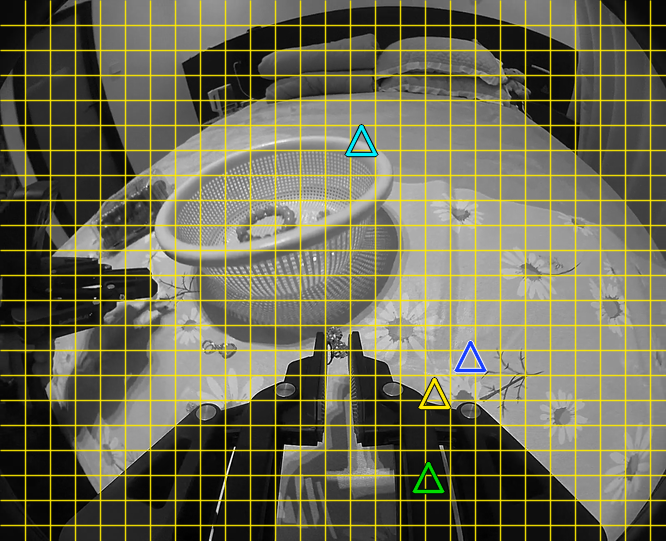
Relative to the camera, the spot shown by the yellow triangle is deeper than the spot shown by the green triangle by 101 mm.
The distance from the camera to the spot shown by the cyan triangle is 431 mm.
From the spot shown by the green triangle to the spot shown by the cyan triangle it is 494 mm.
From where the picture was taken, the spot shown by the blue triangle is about 152 mm away.
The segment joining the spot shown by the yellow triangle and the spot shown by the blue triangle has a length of 38 mm.
